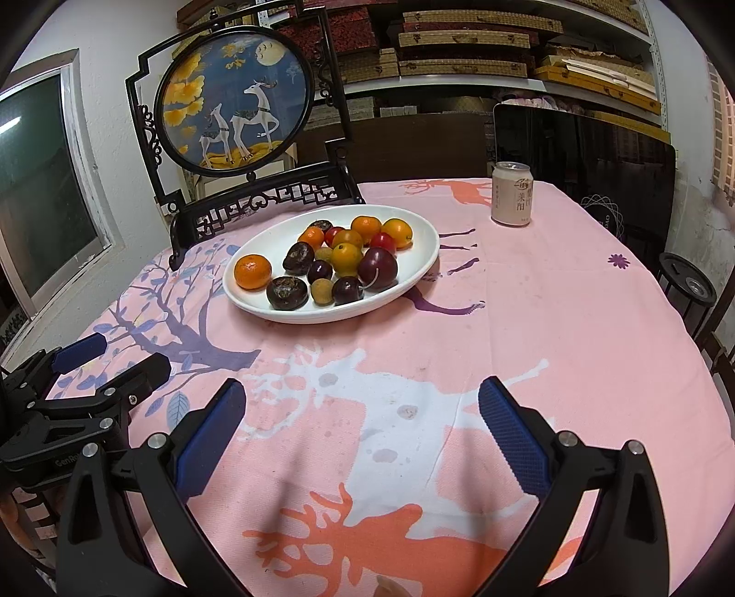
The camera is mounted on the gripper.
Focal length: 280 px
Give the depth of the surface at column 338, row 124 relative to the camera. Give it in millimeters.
About 1062 mm.
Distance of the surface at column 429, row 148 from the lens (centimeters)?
About 101.8 cm.
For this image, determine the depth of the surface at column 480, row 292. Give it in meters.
About 0.265 m.
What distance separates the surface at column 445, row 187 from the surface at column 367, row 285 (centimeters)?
About 38.5 cm.
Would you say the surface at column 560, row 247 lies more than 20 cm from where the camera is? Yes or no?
Yes.
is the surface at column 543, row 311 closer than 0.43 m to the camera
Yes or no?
Yes.
